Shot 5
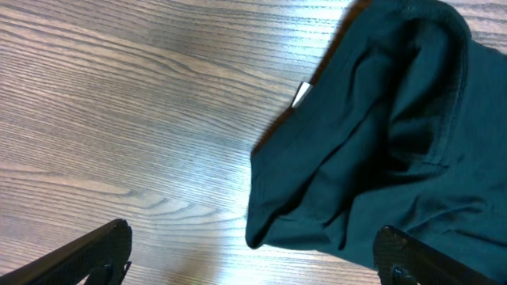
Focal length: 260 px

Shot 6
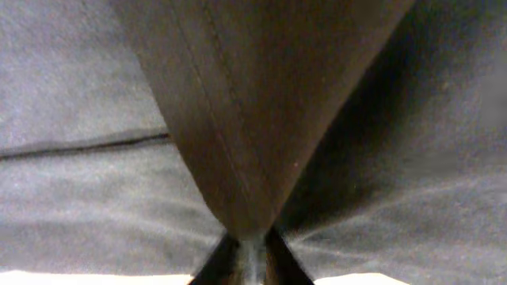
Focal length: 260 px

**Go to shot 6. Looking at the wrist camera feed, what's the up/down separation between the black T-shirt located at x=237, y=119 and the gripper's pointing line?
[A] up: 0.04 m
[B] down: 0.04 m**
[A]

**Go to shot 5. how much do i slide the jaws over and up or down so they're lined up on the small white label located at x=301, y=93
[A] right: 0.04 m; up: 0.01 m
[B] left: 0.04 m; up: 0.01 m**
[A]

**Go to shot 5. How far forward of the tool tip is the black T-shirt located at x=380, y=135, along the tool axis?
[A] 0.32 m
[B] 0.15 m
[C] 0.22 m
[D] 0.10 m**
[B]

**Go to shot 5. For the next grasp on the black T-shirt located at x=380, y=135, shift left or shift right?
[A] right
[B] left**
[A]

